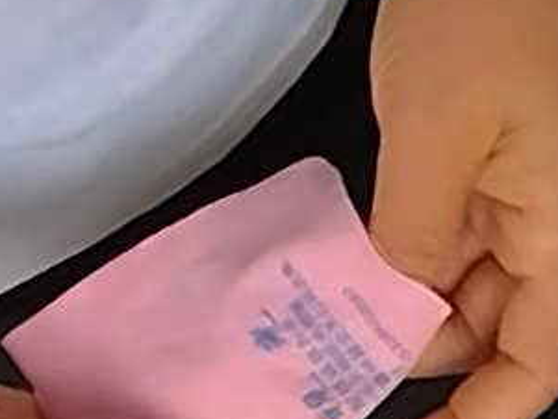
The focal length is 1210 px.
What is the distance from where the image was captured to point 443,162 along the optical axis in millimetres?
252

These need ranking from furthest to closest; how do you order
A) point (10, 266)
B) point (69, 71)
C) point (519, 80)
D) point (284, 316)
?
point (10, 266) > point (69, 71) > point (284, 316) > point (519, 80)

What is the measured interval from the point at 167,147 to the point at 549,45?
5.82 inches

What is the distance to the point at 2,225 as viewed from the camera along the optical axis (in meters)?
0.377

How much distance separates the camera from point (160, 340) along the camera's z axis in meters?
0.292

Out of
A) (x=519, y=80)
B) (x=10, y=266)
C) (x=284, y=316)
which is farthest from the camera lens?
(x=10, y=266)

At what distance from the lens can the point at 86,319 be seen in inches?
11.75

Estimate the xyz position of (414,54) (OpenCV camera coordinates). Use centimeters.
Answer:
(2.9, -3.3, 25.5)

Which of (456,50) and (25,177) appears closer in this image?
(456,50)

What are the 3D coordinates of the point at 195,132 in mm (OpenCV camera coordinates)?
(-25, -23, 364)

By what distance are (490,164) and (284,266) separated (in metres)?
0.054

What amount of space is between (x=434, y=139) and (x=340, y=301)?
4.5 centimetres

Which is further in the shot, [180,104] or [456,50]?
[180,104]

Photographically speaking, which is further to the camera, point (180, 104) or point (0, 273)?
point (0, 273)

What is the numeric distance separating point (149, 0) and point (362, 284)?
11.2 centimetres

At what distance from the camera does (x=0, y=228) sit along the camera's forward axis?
1.242 feet

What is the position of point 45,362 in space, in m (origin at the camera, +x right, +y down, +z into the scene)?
(-0.056, 0.037, 0.296)

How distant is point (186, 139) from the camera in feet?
1.193

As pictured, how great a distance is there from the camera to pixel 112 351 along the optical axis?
11.56 inches

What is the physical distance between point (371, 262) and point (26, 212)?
144mm

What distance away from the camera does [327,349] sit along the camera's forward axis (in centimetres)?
27.3

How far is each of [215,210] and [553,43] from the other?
99 millimetres

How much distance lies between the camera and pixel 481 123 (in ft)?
0.818
